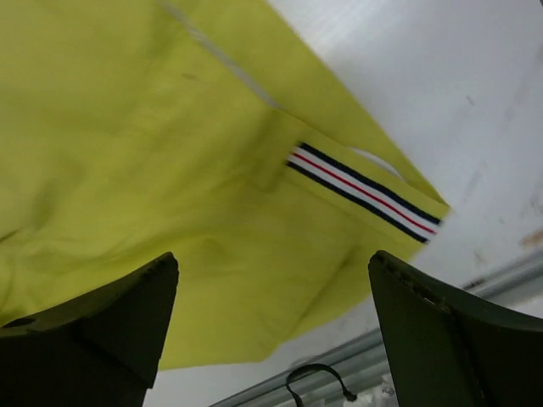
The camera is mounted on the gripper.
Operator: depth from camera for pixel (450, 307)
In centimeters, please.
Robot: Approximately 8.3 centimeters
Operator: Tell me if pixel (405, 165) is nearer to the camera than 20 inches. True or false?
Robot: True
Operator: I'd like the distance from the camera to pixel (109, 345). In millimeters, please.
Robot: Approximately 87 millimeters
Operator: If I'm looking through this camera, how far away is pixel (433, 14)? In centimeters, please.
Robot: Approximately 19.0 centimeters
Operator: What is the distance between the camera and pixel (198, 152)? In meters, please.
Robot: Approximately 0.233 meters
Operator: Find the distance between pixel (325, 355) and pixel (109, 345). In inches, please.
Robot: Approximately 9.9 inches
